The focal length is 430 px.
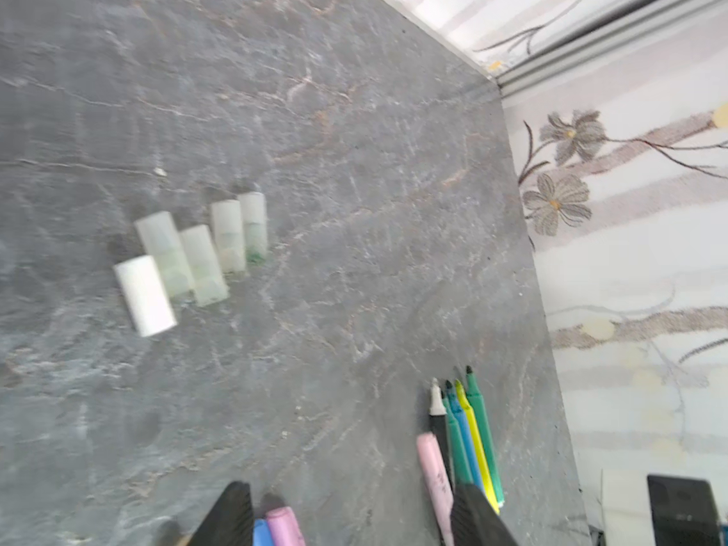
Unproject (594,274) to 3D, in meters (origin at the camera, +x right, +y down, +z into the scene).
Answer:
(0.374, 0.002, 0.706)

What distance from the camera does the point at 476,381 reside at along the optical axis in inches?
17.49

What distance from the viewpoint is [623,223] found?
676 mm

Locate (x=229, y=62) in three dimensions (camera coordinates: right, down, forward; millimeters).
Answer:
(-81, -119, 253)

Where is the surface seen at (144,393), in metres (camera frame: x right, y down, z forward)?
(-0.096, 0.049, 0.187)

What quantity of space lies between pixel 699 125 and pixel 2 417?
797 mm

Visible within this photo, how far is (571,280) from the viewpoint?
72.8 cm

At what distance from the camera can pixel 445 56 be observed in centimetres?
53.0

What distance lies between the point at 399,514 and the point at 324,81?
0.995 feet

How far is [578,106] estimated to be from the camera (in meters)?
0.70

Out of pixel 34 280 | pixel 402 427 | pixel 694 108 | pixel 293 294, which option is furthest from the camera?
pixel 694 108

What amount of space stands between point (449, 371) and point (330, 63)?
27.2 centimetres

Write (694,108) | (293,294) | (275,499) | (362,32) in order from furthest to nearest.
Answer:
(694,108)
(362,32)
(293,294)
(275,499)

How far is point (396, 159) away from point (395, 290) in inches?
4.62

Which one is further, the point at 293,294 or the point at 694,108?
the point at 694,108

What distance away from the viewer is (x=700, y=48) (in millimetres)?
602

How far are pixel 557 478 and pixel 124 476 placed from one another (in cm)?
56.5

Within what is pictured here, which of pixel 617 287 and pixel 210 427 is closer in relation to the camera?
pixel 210 427

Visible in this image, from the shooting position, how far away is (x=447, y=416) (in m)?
0.36

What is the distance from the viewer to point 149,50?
0.21 m

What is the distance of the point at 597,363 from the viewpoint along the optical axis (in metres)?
0.72

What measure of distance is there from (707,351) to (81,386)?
2.503ft

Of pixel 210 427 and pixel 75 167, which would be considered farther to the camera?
pixel 210 427
